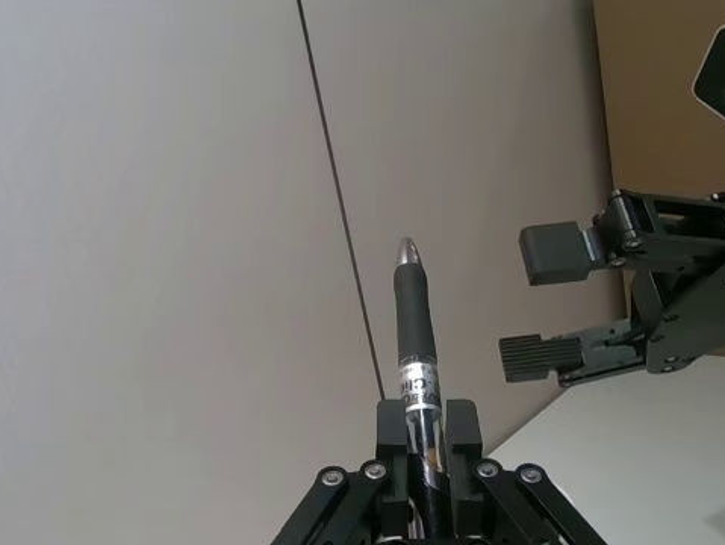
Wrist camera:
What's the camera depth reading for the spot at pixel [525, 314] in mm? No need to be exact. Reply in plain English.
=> Around 653 mm.
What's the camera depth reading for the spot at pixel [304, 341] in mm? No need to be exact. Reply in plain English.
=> Around 454 mm.
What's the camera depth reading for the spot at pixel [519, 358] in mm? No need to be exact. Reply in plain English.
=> Around 246 mm.
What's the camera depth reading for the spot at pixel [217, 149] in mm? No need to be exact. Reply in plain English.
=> Around 405 mm.
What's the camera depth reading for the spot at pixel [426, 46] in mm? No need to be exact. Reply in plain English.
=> Around 536 mm.
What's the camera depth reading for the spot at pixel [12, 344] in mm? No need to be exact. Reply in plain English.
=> Around 326 mm.
